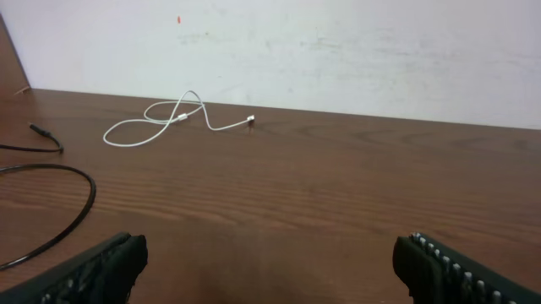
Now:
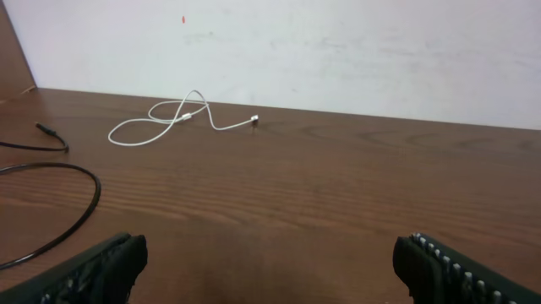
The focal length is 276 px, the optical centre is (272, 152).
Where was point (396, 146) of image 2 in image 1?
[392, 146]
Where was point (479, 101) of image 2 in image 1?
[474, 101]
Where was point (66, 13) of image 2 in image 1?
[60, 13]
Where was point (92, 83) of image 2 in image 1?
[87, 83]
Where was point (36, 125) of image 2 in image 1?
[30, 126]
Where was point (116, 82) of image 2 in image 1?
[111, 82]
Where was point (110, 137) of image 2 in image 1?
[105, 138]
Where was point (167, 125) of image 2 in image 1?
[163, 125]
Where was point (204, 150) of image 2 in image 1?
[200, 151]
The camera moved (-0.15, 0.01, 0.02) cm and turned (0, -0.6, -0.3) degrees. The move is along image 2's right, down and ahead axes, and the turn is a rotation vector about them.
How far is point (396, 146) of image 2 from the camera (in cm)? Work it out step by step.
In image 1: (392, 146)
Lens distortion: small
Without the rotation = (392, 146) rotated by (0, 0.6, 0.3) degrees = (395, 147)
Shift in x = 395 - 396 = -1 px, too small to triangulate
Depth by eye ≈ 50.5 cm
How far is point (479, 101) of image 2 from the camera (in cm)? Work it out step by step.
In image 1: (474, 101)
Lens distortion: small
Without the rotation = (474, 101) rotated by (0, 0.6, 0.3) degrees = (479, 102)
Shift in y = 102 - 101 = 1 px, too small to triangulate
Depth by eye ≈ 57.9 cm
